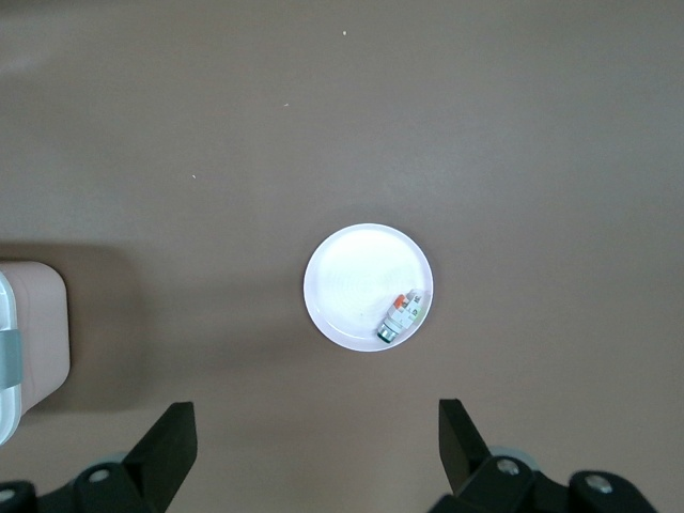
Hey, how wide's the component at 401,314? approx. 4.0 cm
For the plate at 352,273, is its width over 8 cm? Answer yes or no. yes
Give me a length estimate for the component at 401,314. approx. 8.6 cm
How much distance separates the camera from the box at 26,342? approx. 50.2 cm
